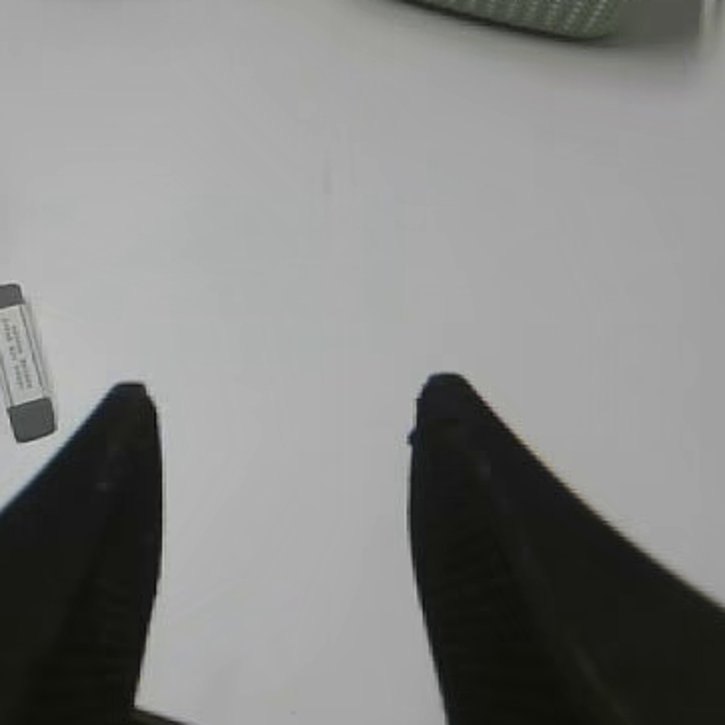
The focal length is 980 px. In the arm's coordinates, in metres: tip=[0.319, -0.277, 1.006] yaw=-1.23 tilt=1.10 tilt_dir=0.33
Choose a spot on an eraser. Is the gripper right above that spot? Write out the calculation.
Eraser: pixel (17, 365)
Going straight down, the gripper lands: below the image
Error right in the image ≈ -0.095 m
Error up in the image ≈ 0.143 m
Image right, in the arm's axes = (cos(yaw), sin(yaw)) = (cos(-1.23), sin(-1.23)) = (0.334, -0.942)
Image up, in the arm's axes = (-sin(yaw), cos(yaw)) = (0.942, 0.334)
Move = error right · image right + error up · image up = -0.095 · (0.334, -0.942) + 0.143 · (0.942, 0.334) = (0.103, 0.137) m
Goal = tip + move = (0.319, -0.277) + (0.103, 0.137) = (0.422, -0.140) m
Length of the move = √(0.103² + 0.137²) = 0.171 m
Lined up (within 0.02 m)? 0.171 ≥ 0.02, so no
